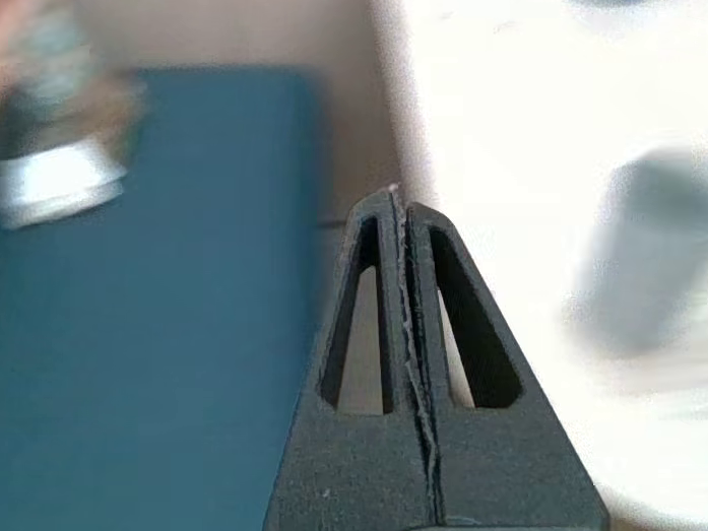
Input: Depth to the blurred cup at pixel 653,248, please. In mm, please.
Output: The depth is 384 mm.
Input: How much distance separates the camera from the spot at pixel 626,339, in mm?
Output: Around 440 mm.
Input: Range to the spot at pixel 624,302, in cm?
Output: Depth: 42.0 cm.
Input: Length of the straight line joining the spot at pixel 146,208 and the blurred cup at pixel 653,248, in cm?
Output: The distance is about 70.5 cm.
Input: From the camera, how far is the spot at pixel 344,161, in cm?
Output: The camera is 165.8 cm from the spot at pixel 344,161.
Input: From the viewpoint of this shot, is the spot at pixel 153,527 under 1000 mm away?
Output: yes
